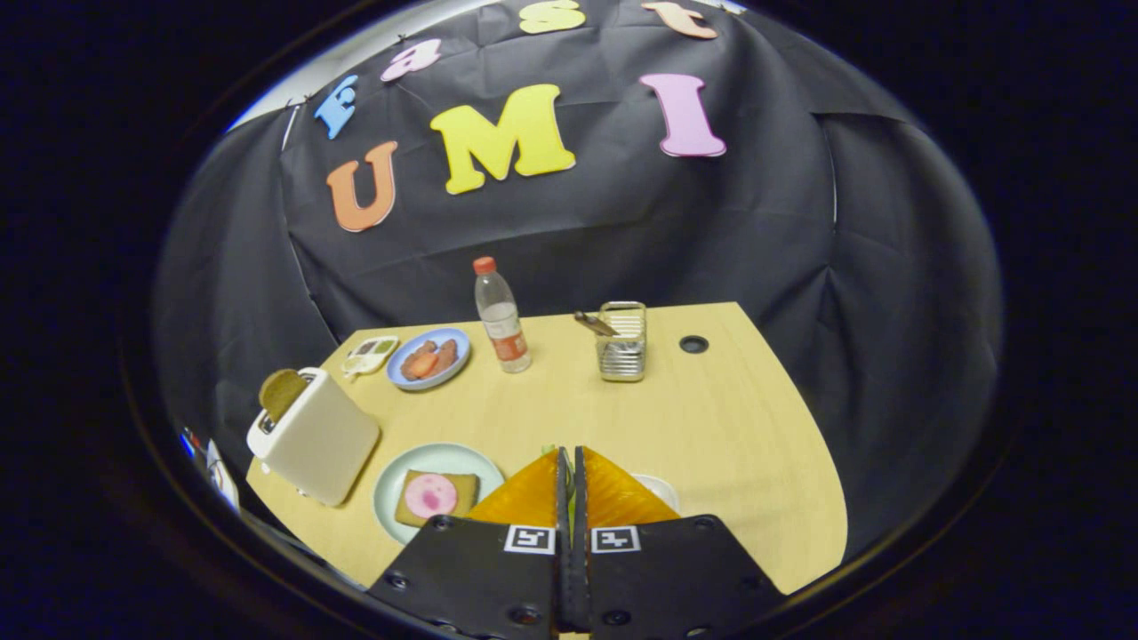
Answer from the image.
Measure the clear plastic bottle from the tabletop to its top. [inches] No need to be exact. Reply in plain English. Its top is 9 inches up.
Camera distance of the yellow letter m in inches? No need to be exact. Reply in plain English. Somewhere near 21 inches.
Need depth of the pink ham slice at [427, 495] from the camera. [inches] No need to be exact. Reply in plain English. I'd estimate 10 inches.
